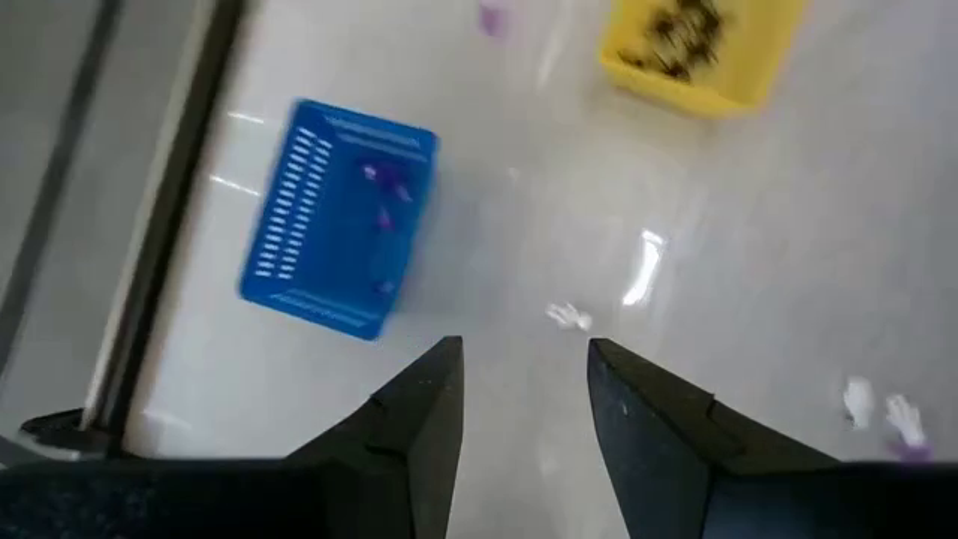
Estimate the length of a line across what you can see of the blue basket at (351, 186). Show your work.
Real size: about 15.2 cm
Edge pixels: (309, 320), (371, 117)
Apparent size = sqrt((371 - 309)^2 + (320 - 117)^2) = 212 px
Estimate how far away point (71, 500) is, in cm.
3.6
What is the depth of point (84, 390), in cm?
135.9
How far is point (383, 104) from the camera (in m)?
0.40
